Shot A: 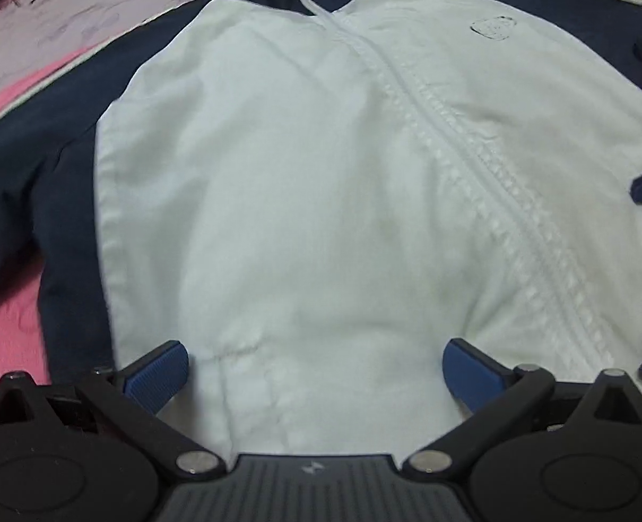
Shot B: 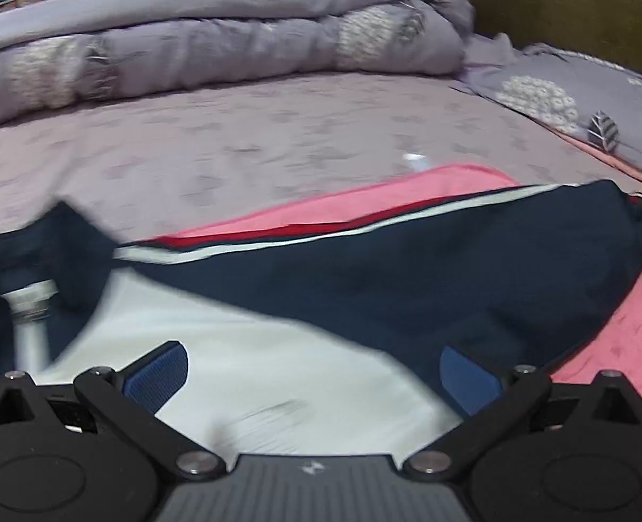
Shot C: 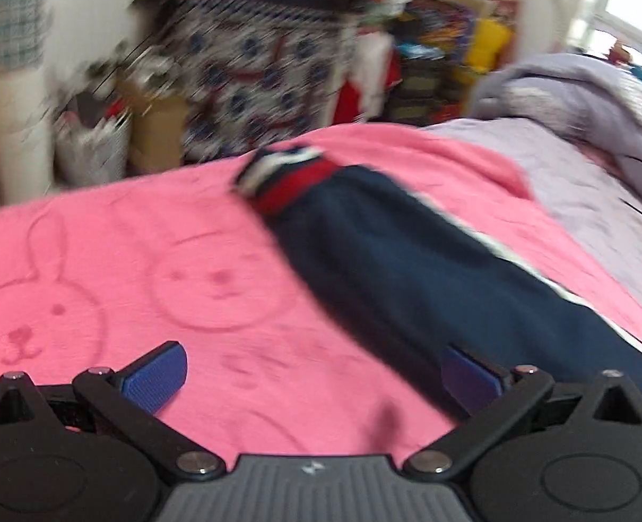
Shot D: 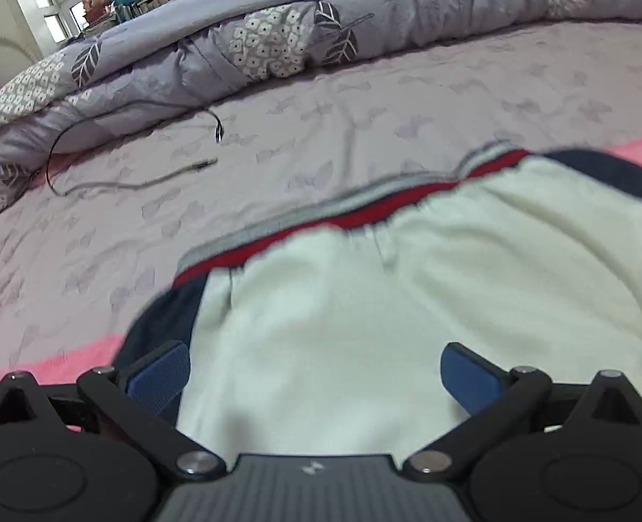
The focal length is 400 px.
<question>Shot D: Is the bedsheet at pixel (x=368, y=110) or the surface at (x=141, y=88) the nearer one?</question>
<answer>The bedsheet at pixel (x=368, y=110).</answer>
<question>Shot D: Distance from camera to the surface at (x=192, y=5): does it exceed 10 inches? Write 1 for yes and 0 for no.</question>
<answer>1</answer>
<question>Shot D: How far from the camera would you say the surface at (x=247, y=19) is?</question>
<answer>~22.4 inches.</answer>
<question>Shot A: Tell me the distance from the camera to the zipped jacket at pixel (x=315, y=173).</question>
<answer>~7.4 inches.</answer>
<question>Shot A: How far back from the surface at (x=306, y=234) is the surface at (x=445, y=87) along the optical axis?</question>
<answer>~1.8 inches.</answer>
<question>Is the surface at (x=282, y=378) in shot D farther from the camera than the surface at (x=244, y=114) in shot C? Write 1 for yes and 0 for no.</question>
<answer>0</answer>
